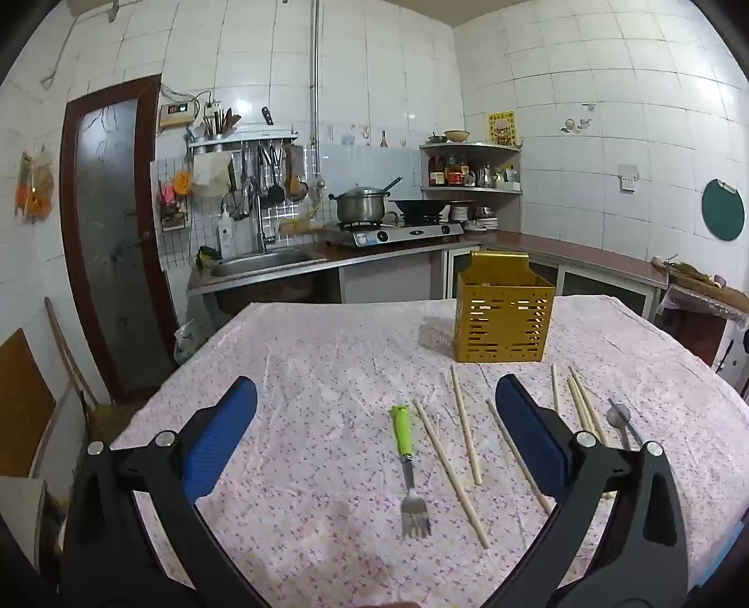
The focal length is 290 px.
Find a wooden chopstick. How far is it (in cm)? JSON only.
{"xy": [472, 516], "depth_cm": 19.0}
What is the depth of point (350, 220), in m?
1.398
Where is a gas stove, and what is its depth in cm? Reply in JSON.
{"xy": [370, 235], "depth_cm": 126.7}
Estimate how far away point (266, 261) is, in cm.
122.8
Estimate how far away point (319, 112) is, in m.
1.450
